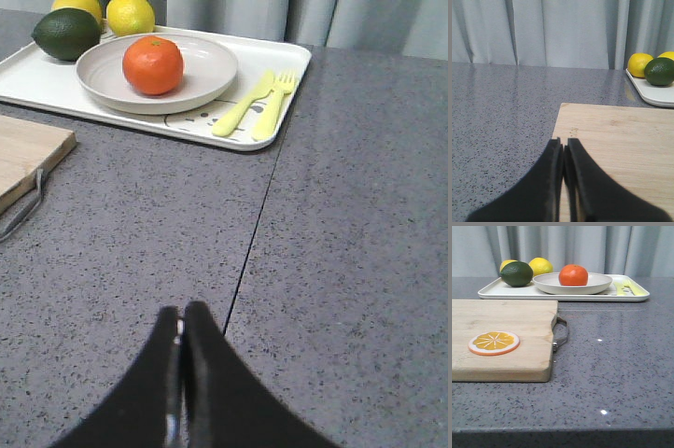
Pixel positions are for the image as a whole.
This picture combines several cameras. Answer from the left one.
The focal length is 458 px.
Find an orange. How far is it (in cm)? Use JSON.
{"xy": [152, 64], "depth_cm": 51.7}
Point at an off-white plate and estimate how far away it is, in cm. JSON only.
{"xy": [207, 79], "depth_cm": 59.0}
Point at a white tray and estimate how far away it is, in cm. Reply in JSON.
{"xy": [24, 83], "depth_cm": 58.8}
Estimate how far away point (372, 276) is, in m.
0.346
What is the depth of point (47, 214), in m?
0.402
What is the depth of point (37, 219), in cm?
39.6
